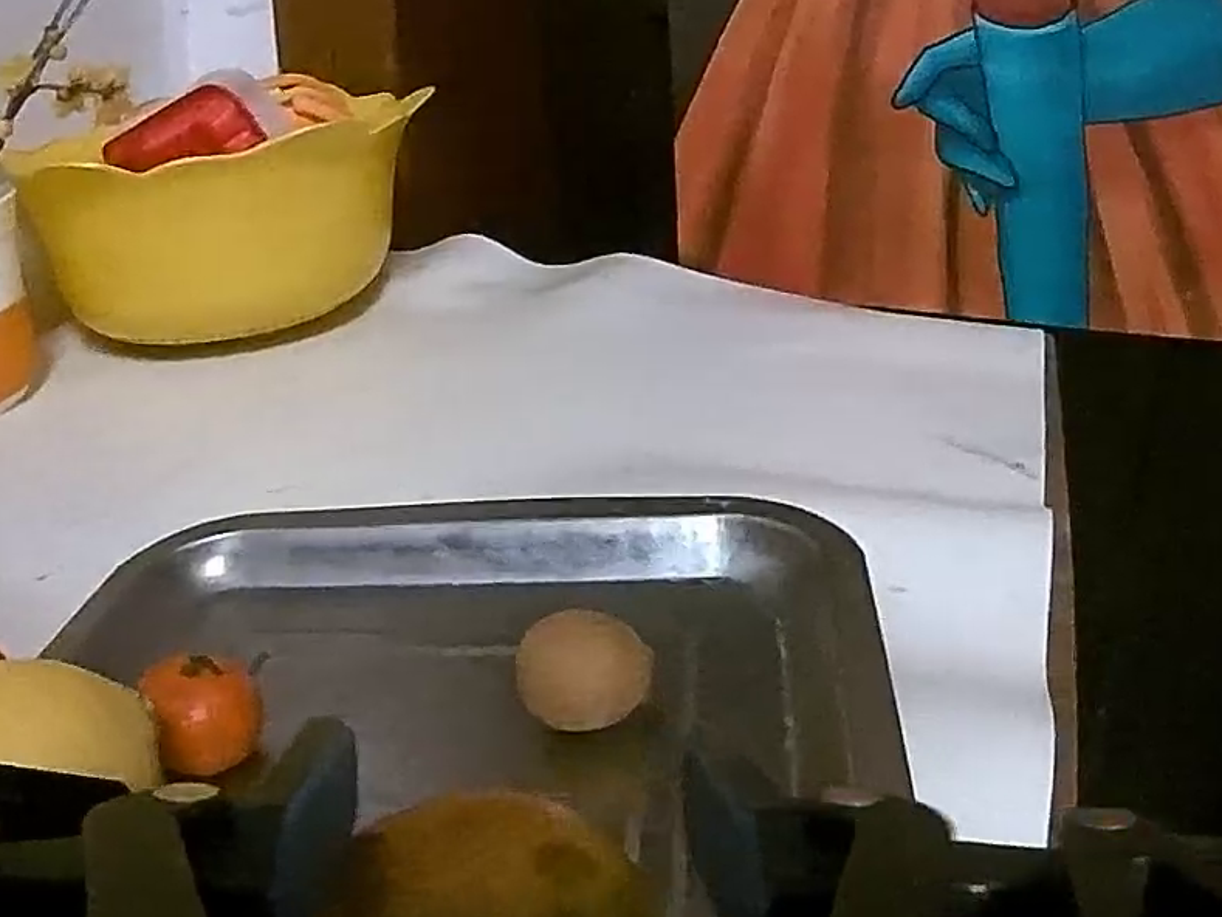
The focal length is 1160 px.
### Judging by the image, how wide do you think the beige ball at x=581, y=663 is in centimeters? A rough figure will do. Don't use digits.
Three centimetres

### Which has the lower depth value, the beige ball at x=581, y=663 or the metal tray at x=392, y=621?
The beige ball

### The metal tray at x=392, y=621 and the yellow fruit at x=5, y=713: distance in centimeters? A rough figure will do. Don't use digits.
Thirteen centimetres

